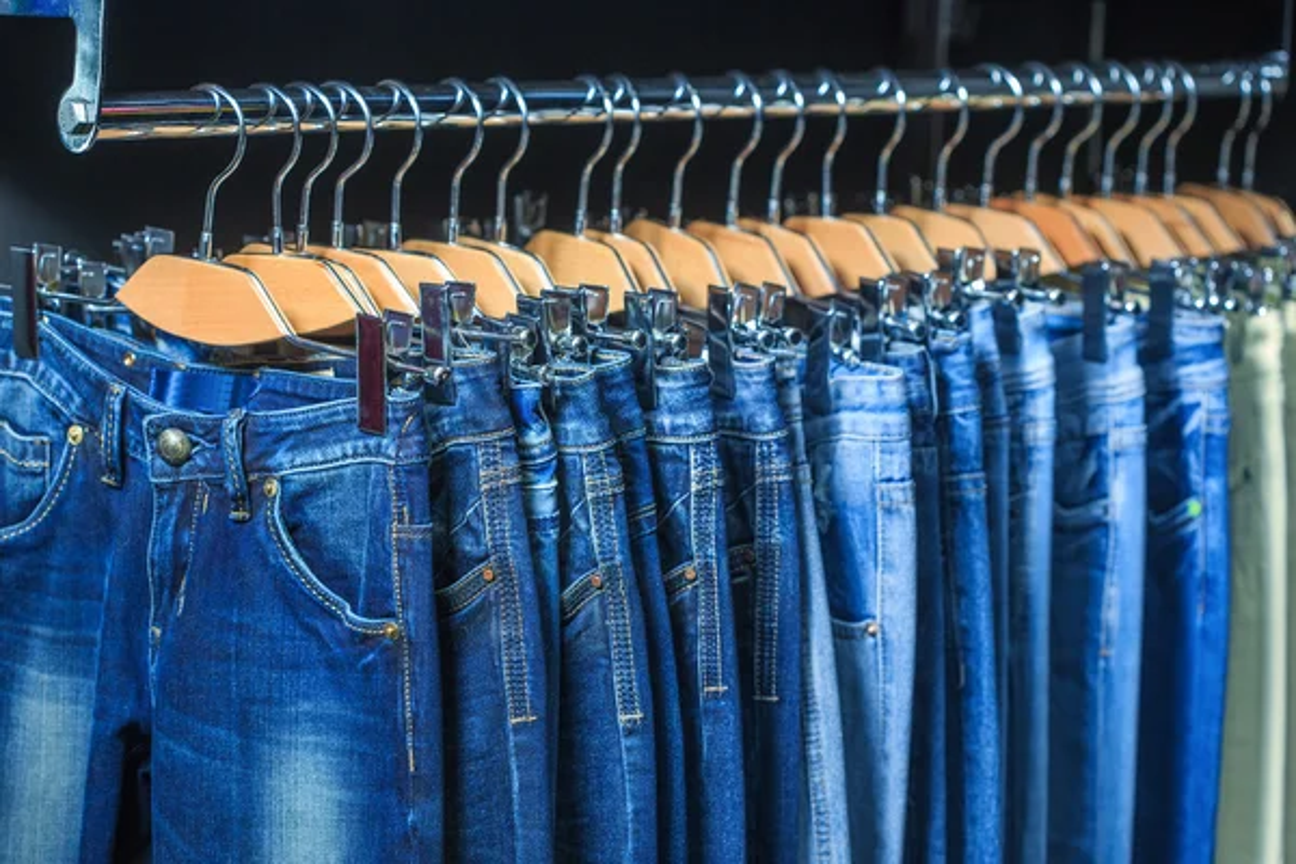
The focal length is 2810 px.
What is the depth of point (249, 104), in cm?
157.5
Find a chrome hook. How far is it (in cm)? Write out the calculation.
Position in the image: (223, 173)
Edges: (208, 260), (227, 91)
Size in the image = sqrt((227 - 208)^2 + (260 - 91)^2) = 170 px
True size ≈ 9.7 cm
Depth = focal length * true size / size in the image = 2810 * 9.7 / 170 = 160.3 cm
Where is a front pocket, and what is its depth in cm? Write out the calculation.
Position in the image: (338, 543)
Edges: (303, 474), (383, 633)
Size in the image = sqrt((383 - 303)^2 + (633 - 474)^2) = 178 px
True size ≈ 9.3 cm
Depth = focal length * true size / size in the image = 2810 * 9.3 / 178 = 146.8 cm
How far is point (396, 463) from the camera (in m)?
1.435
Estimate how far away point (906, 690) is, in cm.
168.4
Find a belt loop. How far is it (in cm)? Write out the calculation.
Position in the image: (236, 465)
Edges: (232, 411), (240, 521)
Size in the image = sqrt((240 - 232)^2 + (521 - 411)^2) = 110 px
True size ≈ 5.8 cm
Depth = focal length * true size / size in the image = 2810 * 5.8 / 110 = 148.2 cm
